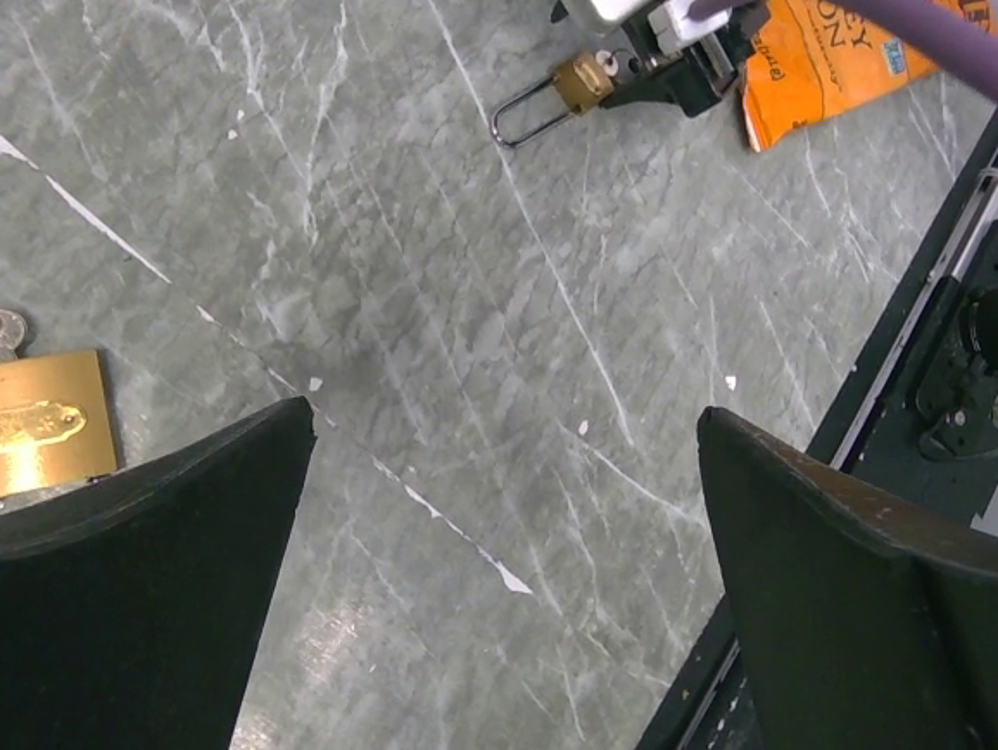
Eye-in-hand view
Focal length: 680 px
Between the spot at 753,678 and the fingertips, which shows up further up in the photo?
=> the fingertips
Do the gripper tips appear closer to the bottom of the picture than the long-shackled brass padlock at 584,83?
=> yes
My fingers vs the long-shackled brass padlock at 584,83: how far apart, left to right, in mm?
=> 33 millimeters to the right
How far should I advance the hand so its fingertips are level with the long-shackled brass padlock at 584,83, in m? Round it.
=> about 0.27 meters
